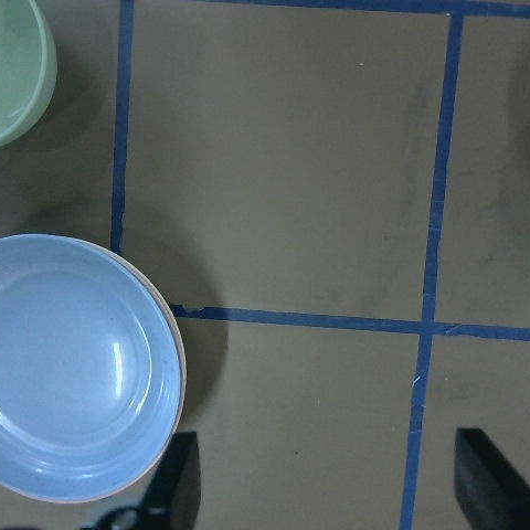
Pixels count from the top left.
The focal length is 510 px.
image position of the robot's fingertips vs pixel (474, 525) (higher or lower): higher
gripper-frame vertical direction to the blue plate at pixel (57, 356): down
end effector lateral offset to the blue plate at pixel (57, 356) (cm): 19.2 left
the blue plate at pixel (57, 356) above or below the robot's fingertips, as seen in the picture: above
